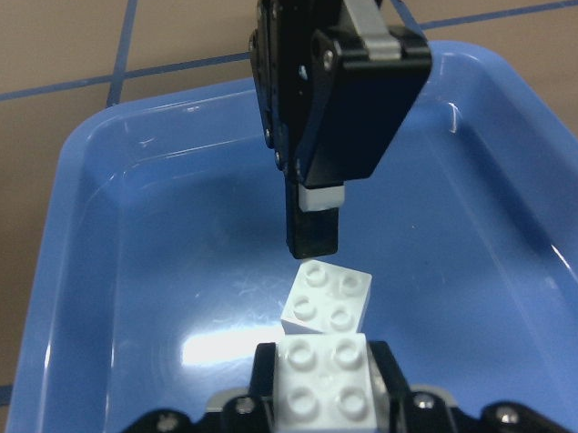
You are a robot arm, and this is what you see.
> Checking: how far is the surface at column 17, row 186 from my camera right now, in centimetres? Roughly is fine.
Roughly 27 centimetres.
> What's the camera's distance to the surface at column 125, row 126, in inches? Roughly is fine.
Roughly 10 inches.
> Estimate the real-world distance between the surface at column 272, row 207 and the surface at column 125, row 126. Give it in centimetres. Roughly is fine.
Roughly 10 centimetres.
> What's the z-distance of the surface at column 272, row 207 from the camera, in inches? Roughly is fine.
Roughly 9 inches.
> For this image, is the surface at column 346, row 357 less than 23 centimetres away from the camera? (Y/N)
Y.
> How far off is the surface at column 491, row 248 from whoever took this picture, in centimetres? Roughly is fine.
Roughly 21 centimetres.
